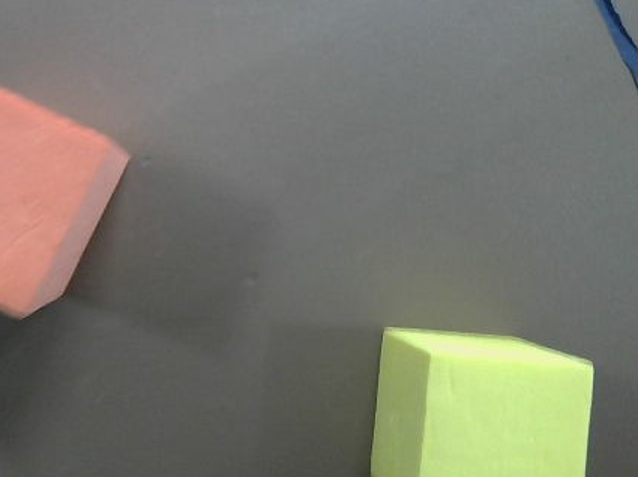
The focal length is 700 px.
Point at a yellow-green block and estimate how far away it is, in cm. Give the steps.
Location: (479, 443)
Opposite edges: (375, 431), (586, 448)
Span in the image = sqrt((586 - 375)^2 + (448 - 431)^2) = 212 px
True span ≈ 7.8 cm
Distance from the camera = focal length * true span / span in the image = 700 * 7.8 / 212 = 25.8 cm
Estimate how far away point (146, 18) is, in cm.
28.3
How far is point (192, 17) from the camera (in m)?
0.286
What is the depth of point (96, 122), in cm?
28.1
